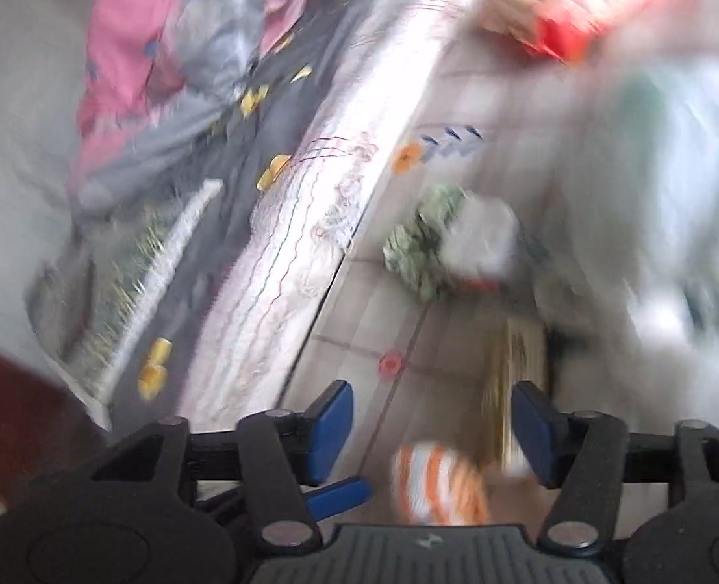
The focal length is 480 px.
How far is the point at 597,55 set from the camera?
14.01 inches

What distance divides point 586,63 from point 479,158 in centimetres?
13.5

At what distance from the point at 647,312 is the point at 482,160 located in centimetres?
26.4

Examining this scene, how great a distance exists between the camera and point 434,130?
436 millimetres

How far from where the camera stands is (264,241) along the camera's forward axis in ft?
1.34

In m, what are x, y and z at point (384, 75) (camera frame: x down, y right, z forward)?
(-0.215, 0.020, 0.450)

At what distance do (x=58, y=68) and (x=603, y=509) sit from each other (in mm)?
3075

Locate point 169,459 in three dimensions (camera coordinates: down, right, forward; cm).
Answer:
(2.7, -3.2, 7.2)

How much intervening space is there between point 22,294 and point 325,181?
2.65 m

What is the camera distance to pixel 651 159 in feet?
0.53

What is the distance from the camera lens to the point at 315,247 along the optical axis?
1.317 feet

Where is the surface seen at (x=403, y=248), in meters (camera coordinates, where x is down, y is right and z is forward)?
(-0.032, 0.032, 0.358)

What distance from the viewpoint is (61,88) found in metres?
2.23

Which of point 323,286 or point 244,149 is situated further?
point 244,149

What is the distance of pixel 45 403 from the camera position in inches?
91.25

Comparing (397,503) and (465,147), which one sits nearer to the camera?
(397,503)

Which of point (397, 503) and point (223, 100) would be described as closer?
point (397, 503)

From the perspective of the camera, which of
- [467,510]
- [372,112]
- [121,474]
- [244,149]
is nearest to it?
[121,474]

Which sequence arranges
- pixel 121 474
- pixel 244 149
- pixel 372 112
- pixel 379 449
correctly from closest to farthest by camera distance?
pixel 121 474 < pixel 379 449 < pixel 372 112 < pixel 244 149

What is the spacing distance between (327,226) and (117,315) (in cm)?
33.6

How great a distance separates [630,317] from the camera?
0.15 meters

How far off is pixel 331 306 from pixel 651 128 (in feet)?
0.97

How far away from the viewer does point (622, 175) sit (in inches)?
6.77
